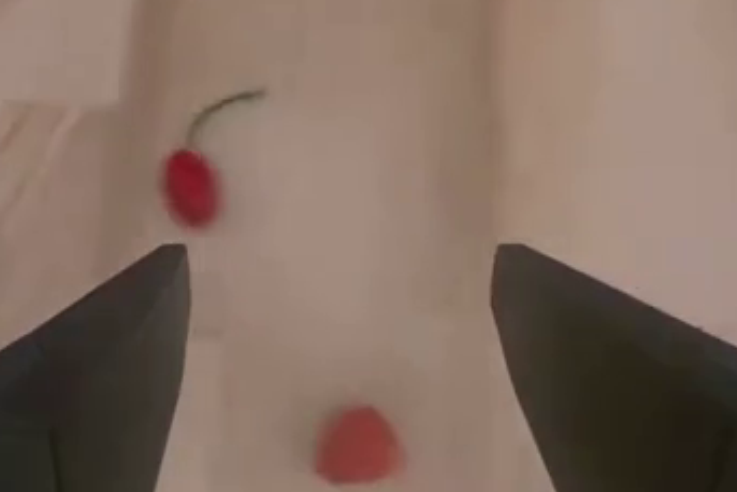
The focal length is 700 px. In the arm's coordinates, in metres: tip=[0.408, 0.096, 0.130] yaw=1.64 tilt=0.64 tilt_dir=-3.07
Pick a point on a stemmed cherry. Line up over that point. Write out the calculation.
Stemmed cherry: pixel (192, 182)
Where the gripper would land: (316, 312)
Offset right in the picture ≈ -0.041 m
Offset up in the picture ≈ 0.040 m
Picture right, in the arm's axes = (cos(yaw), sin(yaw)) = (cos(1.64), sin(1.64)) = (-0.069, 0.998)
Picture up, in the arm's axes = (-sin(yaw), cos(yaw)) = (-0.998, -0.069)
Move = offset right * picture right + offset up * picture up = -0.041 * (-0.069, 0.998) + 0.040 * (-0.998, -0.069) = (-0.037, -0.044) m
Goal = tip + move = (0.408, 0.096) + (-0.037, -0.044) = (0.371, 0.052) m
Distance to move = sqrt((-0.037)^2 + (-0.044)^2) = 0.057 m
Lined up before moving (within 0.02 m)? 0.057 >= 0.02, so no
